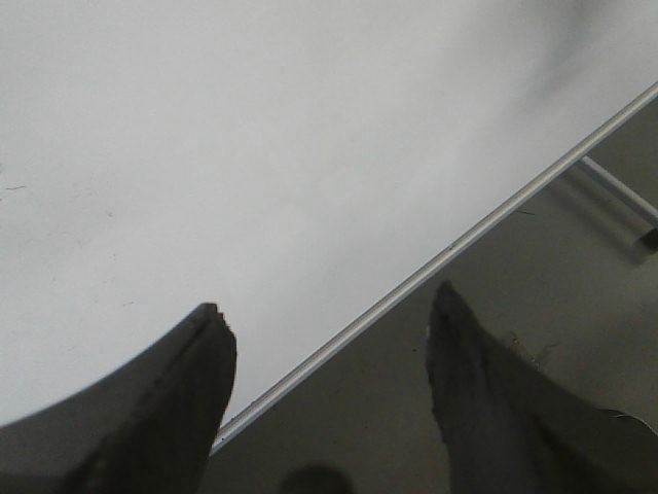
[request] Estimate how much forward motion is left before the fingertips draw level with the frame strip at (453,252). Answer in mm.
[reply] roughly 346 mm
[request] How much higher or lower than the tool line is the whiteboard at (256,134), as seen by the wrist camera? Answer in mm.
[reply] 5 mm up
[request] how far do the fingers have to go forward to get to the whiteboard at (256,134)
Answer in mm.
[reply] roughly 271 mm
[request] Looking at the image, how far left or right of the fingertips is the frame strip at (453,252)? Answer in mm.
[reply] 124 mm right
